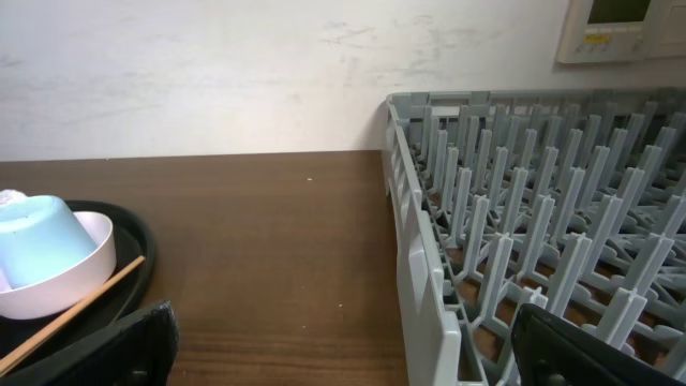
### Is the gripper more to the left than the chopstick at 90,299 is? (yes/no)
no

### gripper has to go right for the cup at 38,238? (yes/no)
no

### Along the gripper's pointing direction, how far is the fingertip plane from the chopstick at 90,299? Tell me briefly.
17.4 cm forward.

### how far forward along the approach axis is the cup at 38,238 relative to the finger tips
Tell me briefly.
18.3 cm.

